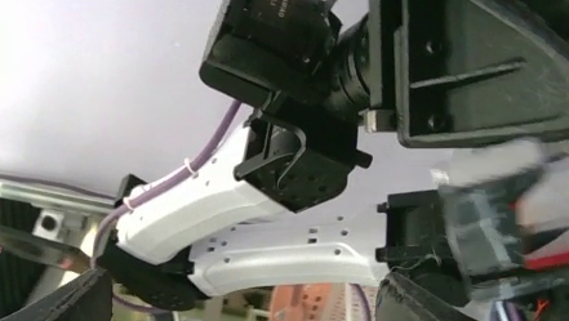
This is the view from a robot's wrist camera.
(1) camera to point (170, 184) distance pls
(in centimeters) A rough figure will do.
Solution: 46 cm
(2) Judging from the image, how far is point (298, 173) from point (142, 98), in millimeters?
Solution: 466 mm
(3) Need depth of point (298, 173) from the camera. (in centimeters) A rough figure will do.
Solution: 37 cm
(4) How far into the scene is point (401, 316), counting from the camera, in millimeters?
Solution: 124 mm
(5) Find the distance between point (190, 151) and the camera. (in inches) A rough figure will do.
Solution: 32 in
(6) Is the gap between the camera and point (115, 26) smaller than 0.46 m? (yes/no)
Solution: no
